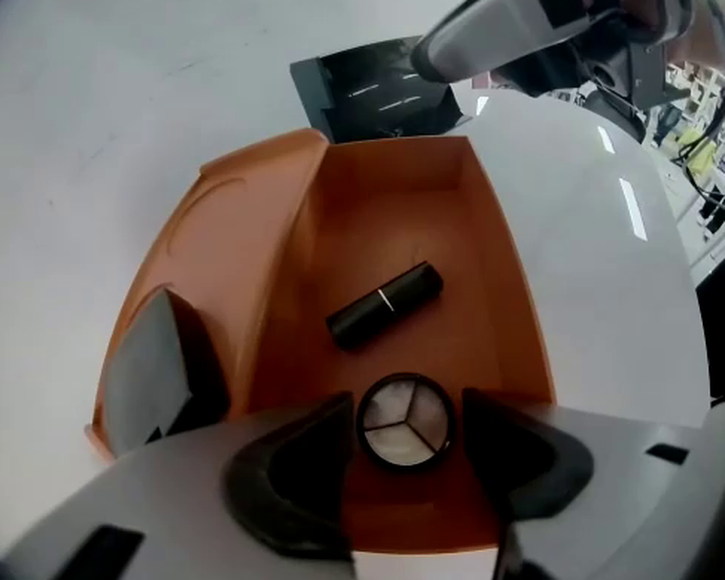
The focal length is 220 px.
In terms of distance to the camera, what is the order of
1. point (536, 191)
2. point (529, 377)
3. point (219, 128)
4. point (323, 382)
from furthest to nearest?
point (219, 128) > point (536, 191) > point (323, 382) > point (529, 377)

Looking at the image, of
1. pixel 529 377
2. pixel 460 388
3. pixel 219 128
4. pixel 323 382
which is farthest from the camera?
pixel 219 128

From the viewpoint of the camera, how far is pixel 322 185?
0.191m

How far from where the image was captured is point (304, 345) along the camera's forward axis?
0.147 m

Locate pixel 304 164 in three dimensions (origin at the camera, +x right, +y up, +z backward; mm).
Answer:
(-45, 92, -154)

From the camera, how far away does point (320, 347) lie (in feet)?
0.473

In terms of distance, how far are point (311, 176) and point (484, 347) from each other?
158mm

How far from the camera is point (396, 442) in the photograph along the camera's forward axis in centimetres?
9.7

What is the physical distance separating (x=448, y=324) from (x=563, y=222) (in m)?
0.154

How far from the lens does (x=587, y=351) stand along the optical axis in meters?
0.099

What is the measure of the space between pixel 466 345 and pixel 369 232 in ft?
0.374

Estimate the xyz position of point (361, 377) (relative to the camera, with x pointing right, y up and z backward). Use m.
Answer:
(-0.002, -0.052, -0.130)

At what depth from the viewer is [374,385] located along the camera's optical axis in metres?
0.112

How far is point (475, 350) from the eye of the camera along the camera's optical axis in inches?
4.72

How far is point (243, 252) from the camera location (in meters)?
0.119

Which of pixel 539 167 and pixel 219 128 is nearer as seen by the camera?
pixel 539 167

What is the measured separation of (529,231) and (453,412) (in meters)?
0.160

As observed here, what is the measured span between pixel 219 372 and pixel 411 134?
0.324m

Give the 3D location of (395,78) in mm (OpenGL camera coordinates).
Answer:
(25, 221, -179)

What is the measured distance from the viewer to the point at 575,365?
0.099 metres

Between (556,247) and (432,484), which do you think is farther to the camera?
(556,247)

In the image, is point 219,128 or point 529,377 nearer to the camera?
point 529,377

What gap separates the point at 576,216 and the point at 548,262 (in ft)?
0.254
